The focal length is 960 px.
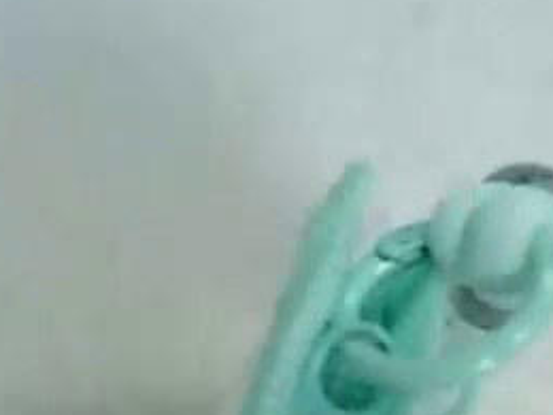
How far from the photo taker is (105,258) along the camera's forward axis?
0.309m

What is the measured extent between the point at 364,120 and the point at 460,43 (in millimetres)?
38

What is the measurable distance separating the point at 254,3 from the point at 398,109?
59 mm

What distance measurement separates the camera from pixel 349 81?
12.14 inches

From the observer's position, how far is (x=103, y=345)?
30.2cm

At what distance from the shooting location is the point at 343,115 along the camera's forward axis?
0.306 meters

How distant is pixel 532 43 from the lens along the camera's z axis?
301mm

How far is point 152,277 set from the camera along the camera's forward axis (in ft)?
1.000

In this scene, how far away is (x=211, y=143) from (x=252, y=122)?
0.58 inches

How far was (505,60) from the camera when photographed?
302 mm

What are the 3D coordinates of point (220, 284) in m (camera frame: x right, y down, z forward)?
(-0.018, 0.024, 0.301)

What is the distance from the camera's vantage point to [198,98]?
31.5 centimetres

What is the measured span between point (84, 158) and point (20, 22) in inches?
2.06

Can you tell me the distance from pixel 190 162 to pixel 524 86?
0.107 meters

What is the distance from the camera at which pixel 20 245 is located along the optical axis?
1.030 ft

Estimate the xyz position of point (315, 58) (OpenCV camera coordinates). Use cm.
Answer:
(1.3, -4.7, 31.2)

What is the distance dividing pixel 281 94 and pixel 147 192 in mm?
53

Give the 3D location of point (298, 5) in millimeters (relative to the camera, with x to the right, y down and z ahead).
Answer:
(7, -64, 316)
